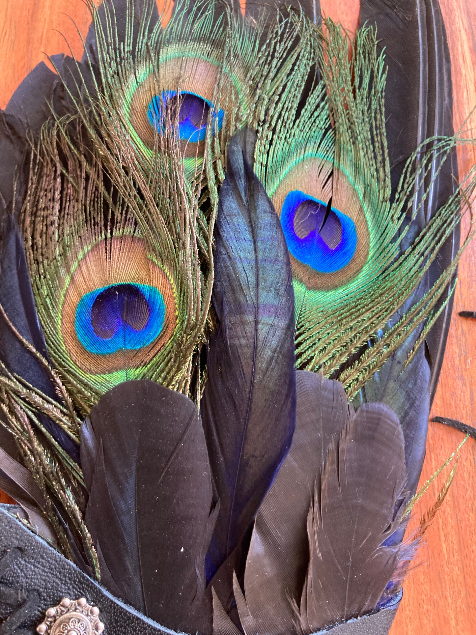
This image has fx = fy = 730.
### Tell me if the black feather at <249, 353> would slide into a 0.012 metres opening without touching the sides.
No.

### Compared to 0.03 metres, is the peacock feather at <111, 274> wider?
Yes.

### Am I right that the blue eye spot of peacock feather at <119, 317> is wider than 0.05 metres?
No.

